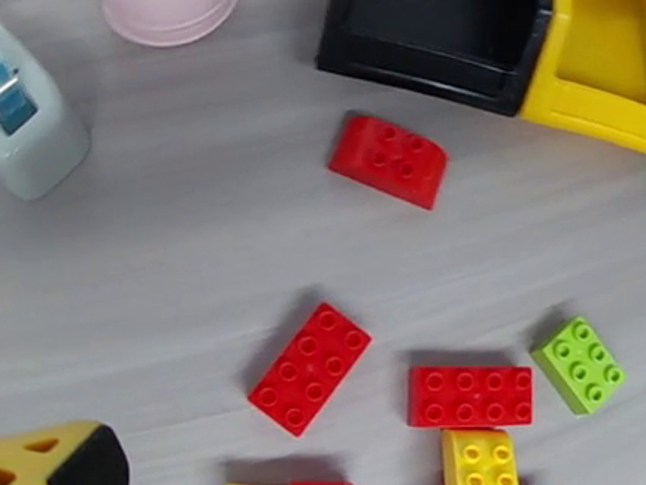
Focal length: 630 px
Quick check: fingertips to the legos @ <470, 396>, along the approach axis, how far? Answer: 16.0 cm
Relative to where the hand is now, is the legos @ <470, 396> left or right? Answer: Right
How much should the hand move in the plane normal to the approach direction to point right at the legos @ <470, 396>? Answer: 4.9 cm right, 15.6 cm down
